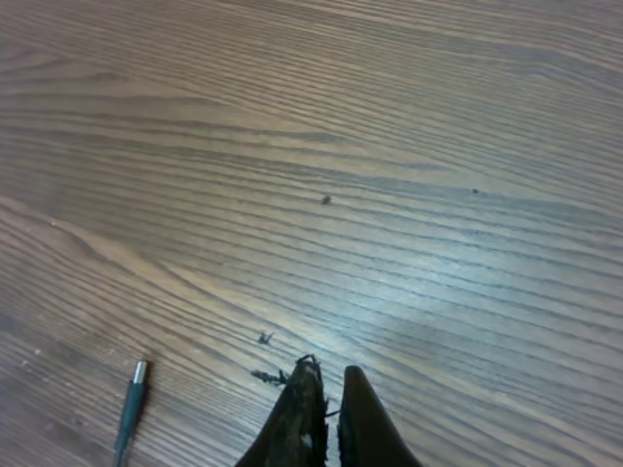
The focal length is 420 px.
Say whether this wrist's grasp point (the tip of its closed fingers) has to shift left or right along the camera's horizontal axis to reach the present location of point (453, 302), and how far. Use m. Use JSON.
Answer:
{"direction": "right", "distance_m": 0.078}

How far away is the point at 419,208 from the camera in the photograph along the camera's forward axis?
260 mm

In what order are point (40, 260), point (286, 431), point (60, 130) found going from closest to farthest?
point (286, 431) < point (40, 260) < point (60, 130)

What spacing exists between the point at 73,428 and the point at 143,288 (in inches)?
3.72

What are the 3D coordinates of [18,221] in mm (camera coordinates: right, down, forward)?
(-212, -9, 318)

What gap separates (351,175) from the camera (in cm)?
27.5

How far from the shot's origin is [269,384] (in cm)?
25.3

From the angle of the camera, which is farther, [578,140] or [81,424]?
[81,424]

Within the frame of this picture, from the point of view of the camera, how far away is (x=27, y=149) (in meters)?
0.333

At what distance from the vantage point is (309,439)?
6.2 centimetres

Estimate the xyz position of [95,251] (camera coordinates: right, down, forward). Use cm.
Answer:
(-14.8, 1.2, 29.9)

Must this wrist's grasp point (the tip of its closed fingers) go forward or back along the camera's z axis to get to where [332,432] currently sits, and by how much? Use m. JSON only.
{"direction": "forward", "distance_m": 0.145}

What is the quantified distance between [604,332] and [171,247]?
0.268 meters

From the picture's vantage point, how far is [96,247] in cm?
30.0

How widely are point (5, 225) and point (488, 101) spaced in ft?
1.153

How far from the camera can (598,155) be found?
245 millimetres

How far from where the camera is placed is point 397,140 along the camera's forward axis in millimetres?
274

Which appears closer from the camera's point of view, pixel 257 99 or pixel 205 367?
pixel 205 367

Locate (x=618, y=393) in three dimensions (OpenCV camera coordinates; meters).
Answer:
(0.165, 0.086, 0.214)

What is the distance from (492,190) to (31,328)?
0.316m

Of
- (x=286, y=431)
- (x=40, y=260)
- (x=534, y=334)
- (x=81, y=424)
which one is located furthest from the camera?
(x=40, y=260)

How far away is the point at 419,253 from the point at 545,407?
0.354 ft

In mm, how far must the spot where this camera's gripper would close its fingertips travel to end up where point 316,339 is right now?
162

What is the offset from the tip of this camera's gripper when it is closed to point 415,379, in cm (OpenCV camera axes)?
(5.4, 4.9, 14.2)

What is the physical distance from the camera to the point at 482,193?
0.254m

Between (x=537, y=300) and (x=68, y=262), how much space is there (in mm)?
306

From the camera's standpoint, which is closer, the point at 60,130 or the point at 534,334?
the point at 534,334
